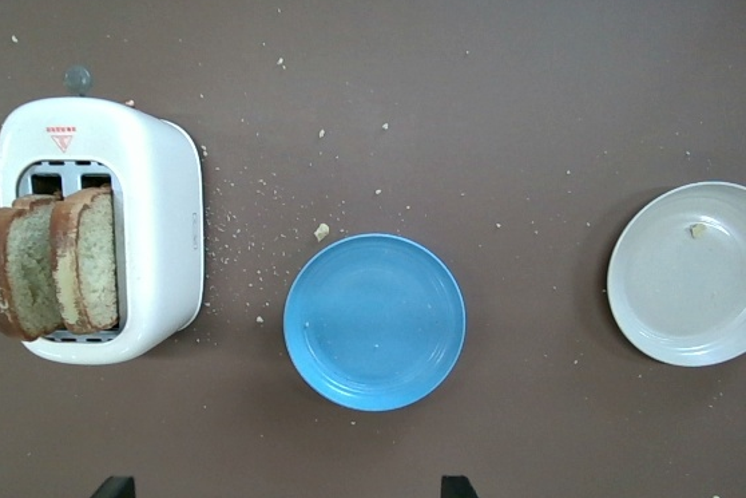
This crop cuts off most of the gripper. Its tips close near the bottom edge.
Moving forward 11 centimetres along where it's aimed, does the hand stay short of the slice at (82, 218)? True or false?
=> true
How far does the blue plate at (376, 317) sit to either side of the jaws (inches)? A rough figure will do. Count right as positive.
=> +3
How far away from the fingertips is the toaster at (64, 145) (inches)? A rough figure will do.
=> 14
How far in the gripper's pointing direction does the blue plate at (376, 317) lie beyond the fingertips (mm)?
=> 418
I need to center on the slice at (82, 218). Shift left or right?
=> left
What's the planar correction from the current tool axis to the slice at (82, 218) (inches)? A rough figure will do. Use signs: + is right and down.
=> -6, -4
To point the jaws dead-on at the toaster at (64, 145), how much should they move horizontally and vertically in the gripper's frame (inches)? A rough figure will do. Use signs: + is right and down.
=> -8, -6
